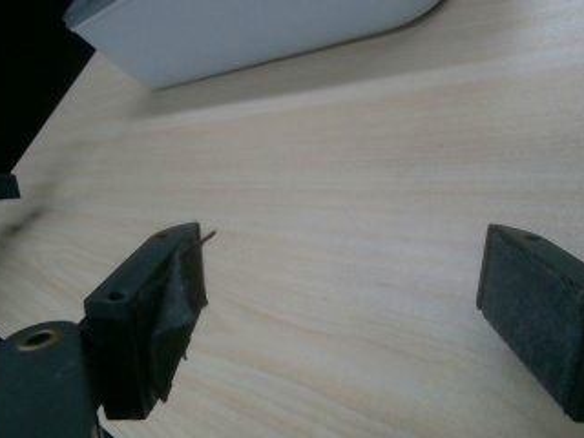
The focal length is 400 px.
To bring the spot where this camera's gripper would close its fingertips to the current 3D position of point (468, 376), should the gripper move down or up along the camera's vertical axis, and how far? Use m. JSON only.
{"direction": "down", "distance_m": 0.043}

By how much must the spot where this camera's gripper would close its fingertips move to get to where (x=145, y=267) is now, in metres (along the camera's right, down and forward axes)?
(-0.041, 0.003, -0.034)

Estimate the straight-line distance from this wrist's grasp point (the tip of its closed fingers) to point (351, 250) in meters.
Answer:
0.059

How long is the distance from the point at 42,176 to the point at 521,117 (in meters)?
0.522

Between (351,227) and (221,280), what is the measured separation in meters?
0.081

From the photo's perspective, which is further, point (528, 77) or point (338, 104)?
point (338, 104)

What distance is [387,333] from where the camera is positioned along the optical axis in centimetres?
14.5

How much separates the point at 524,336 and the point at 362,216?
10.2cm

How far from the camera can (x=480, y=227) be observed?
13.8 cm

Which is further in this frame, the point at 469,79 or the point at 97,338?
the point at 469,79

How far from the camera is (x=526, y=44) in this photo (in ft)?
0.501

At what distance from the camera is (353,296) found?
160mm

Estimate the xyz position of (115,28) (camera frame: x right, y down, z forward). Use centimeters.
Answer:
(-13.1, -14.2, 29.8)

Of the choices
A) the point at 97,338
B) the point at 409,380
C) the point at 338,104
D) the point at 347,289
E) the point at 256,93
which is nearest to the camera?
the point at 97,338

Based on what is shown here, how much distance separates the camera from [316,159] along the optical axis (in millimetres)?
204

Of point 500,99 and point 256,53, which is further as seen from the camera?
point 256,53

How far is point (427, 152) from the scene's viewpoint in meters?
0.163

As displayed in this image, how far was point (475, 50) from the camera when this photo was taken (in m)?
0.167

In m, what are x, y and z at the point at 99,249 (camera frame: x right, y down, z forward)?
(-0.151, 0.024, 0.315)

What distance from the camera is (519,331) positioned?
7.7 centimetres

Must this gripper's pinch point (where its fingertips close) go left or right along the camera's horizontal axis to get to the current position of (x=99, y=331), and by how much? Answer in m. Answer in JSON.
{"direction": "left", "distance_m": 0.045}

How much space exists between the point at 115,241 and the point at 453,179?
0.251 metres

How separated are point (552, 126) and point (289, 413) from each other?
5.72 inches

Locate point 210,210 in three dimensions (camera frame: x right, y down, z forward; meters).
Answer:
(-0.050, -0.005, 0.246)

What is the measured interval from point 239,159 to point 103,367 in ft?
0.619

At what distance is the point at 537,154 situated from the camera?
13.4cm

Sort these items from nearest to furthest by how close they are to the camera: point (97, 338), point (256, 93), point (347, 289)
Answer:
1. point (97, 338)
2. point (347, 289)
3. point (256, 93)
